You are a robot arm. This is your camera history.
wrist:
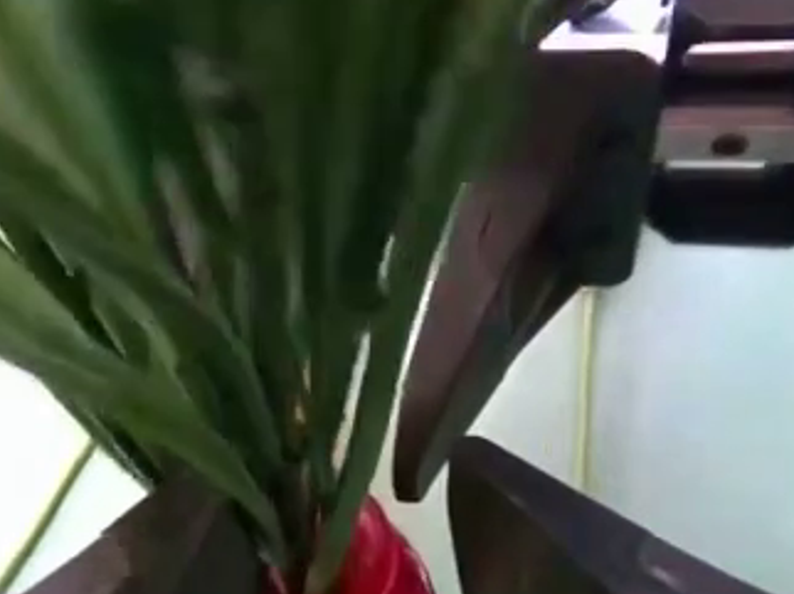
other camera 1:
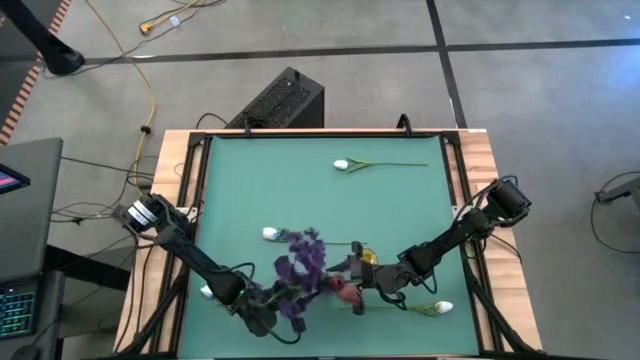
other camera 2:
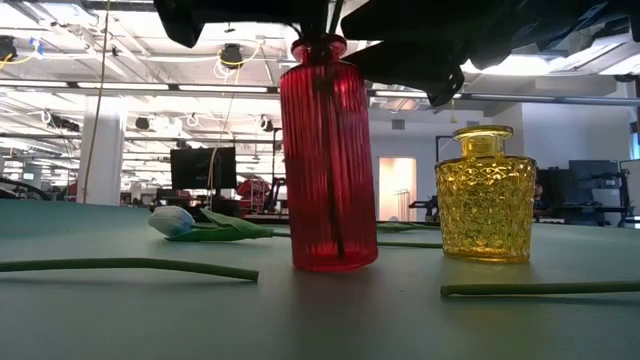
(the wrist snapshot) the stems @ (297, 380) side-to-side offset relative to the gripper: Left 0.8 centimetres.
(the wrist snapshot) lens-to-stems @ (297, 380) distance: 8.8 centimetres.
